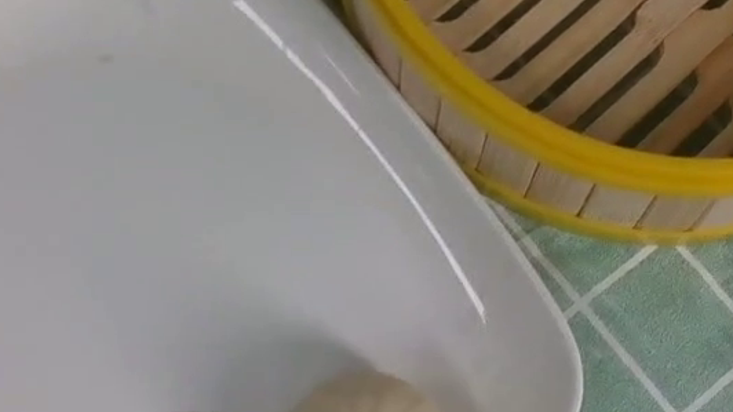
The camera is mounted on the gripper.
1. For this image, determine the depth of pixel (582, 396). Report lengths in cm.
40.1 centimetres
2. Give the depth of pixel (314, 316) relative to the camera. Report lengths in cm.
40.6 centimetres
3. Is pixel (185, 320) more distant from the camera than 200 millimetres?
Yes
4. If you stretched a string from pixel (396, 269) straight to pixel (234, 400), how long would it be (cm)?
6.5 centimetres
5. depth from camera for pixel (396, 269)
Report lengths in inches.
16.1 inches
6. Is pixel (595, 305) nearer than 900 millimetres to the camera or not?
Yes
